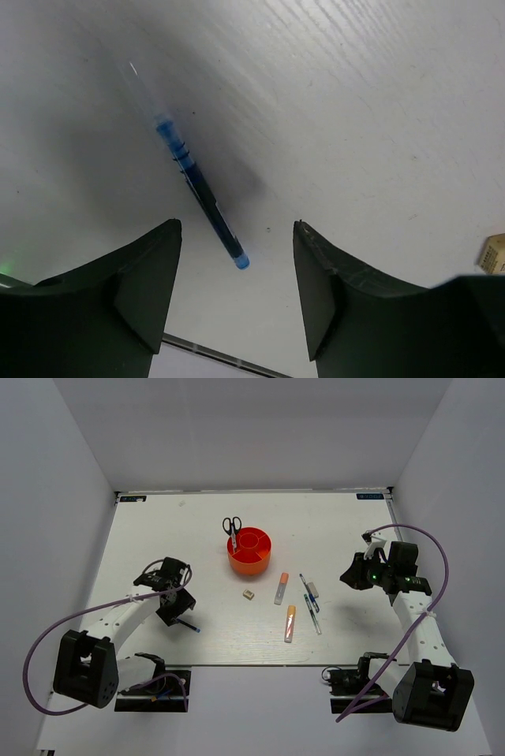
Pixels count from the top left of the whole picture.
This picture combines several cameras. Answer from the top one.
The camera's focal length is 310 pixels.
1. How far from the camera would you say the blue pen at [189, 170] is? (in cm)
I'd say 16.4 centimetres.
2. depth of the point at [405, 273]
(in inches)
About 9.6 inches.
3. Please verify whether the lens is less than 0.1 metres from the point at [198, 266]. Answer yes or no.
no
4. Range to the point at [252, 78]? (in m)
Looks like 0.143 metres.
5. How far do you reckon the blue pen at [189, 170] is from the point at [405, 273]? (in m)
About 0.191 metres, straight-line.
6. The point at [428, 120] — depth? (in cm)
Around 16.6 centimetres.
